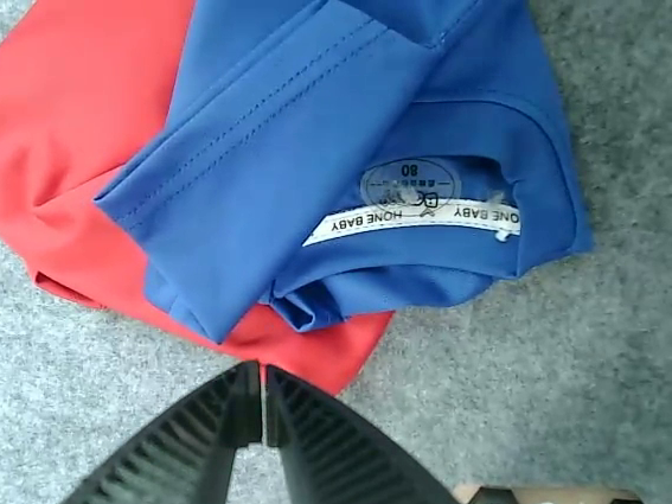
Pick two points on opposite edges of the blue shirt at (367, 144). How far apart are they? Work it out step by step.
Actual span: about 16.3 cm
Endpoints: (105, 191), (561, 111)
Apparent span = sqrt((561 - 105)^2 + (191 - 111)^2) = 463 px
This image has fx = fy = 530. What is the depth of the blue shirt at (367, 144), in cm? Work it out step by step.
Depth = focal length * actual span / apparent span = 530 * 16.3 / 463 = 18.7 cm
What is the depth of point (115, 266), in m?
0.211
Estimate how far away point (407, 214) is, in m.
0.202
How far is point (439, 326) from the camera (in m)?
0.226
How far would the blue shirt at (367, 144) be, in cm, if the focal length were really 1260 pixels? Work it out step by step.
Depth = focal length * actual span / apparent span = 1260 * 16.3 / 463 = 44.4 cm
